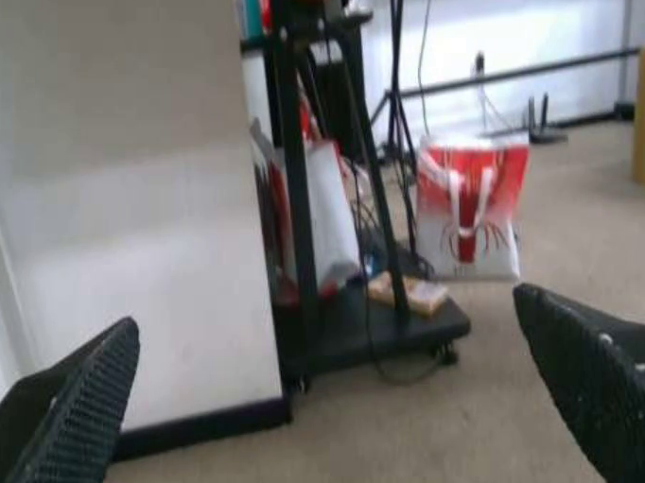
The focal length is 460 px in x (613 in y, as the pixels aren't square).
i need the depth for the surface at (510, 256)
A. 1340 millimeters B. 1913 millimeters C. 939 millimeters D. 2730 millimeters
A
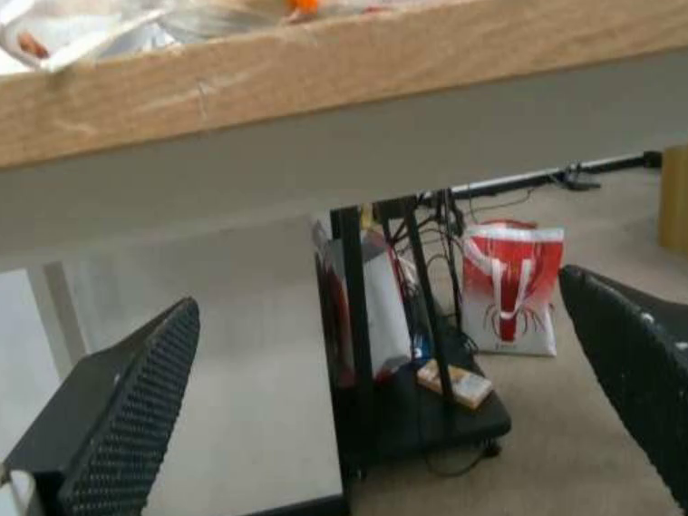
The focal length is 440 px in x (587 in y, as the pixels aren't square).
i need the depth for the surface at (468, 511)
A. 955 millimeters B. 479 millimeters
A
